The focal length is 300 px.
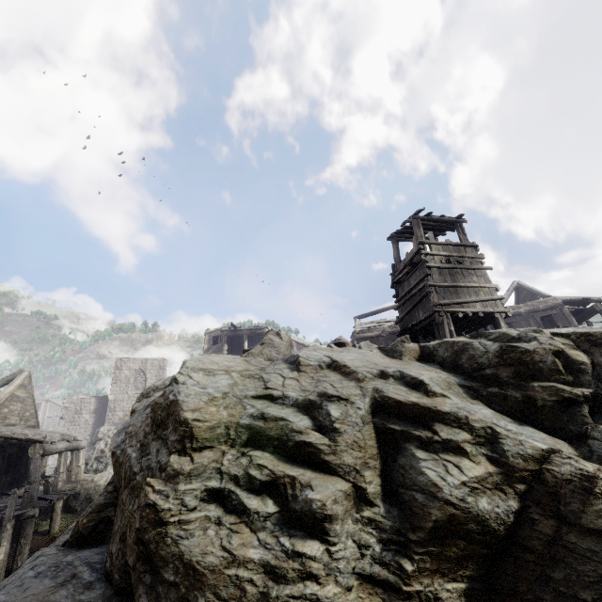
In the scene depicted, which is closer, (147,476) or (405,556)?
(405,556)

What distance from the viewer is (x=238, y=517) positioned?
3715mm

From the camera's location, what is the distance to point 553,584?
364cm

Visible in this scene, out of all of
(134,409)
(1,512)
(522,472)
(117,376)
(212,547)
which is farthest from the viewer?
(117,376)

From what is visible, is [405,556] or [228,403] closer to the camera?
[405,556]

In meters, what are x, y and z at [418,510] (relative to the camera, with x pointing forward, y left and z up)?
(3.72, -1.45, -2.59)

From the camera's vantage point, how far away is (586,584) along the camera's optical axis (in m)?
3.50

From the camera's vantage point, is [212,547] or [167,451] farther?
[167,451]

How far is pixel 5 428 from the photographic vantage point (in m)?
13.3

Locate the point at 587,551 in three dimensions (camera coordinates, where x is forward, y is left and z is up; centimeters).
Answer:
(355, -338, -295)

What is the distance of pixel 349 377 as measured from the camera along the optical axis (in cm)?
500

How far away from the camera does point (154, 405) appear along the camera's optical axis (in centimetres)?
488

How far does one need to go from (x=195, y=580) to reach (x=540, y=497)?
4.32 metres

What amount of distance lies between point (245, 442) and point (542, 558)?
3.99 meters

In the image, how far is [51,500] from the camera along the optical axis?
524 inches

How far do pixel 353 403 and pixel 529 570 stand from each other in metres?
2.84

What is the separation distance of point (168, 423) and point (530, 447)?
508 centimetres

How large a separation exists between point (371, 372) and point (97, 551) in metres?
5.70

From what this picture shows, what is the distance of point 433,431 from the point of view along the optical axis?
4.21 meters

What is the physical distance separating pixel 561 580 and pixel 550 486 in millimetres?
1014

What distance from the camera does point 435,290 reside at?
14.1 metres

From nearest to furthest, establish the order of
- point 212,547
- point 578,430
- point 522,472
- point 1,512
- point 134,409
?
point 212,547 → point 522,472 → point 578,430 → point 134,409 → point 1,512

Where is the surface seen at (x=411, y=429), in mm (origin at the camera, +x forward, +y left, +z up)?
(4312, -1583, -1840)
